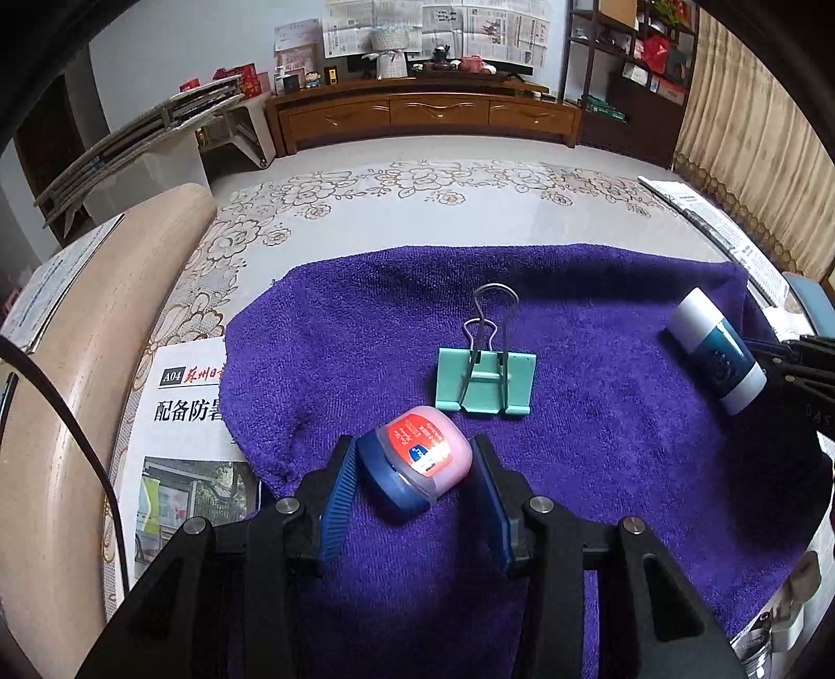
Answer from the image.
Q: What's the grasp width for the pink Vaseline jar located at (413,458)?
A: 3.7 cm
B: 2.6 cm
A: A: 3.7 cm
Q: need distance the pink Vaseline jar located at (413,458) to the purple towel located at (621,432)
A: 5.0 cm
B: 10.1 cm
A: B: 10.1 cm
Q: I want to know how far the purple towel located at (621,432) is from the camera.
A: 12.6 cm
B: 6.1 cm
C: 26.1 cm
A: A: 12.6 cm
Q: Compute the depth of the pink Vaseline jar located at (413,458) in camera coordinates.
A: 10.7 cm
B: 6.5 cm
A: A: 10.7 cm
